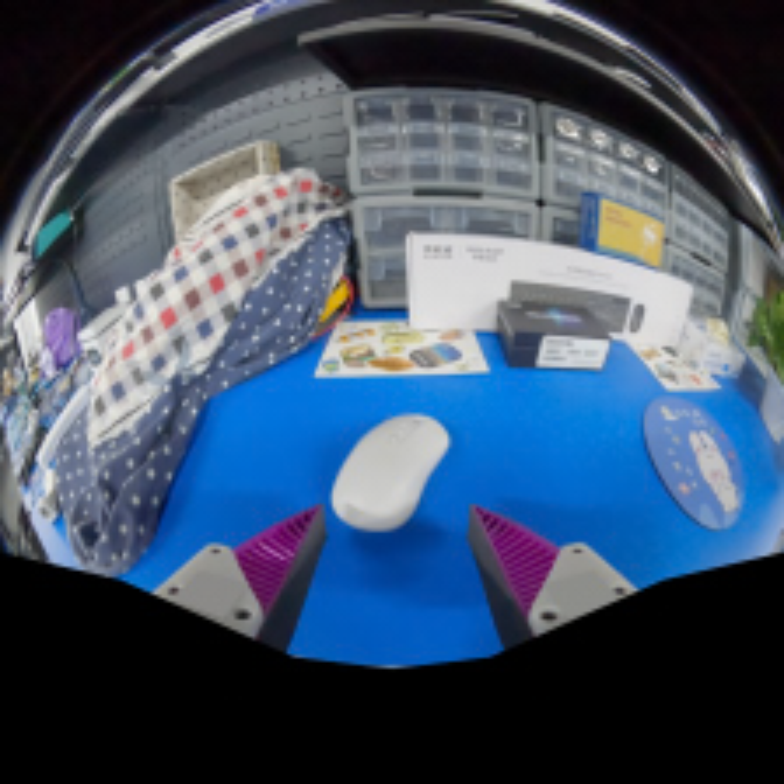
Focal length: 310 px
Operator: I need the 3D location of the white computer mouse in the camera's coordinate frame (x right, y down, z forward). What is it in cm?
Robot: -0.2, 5.8, 21.7
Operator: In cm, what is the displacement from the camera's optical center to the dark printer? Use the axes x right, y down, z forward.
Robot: 19.1, -6.7, 32.2
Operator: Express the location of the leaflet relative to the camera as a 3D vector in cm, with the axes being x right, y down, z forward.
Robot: 0.6, -5.1, 39.8
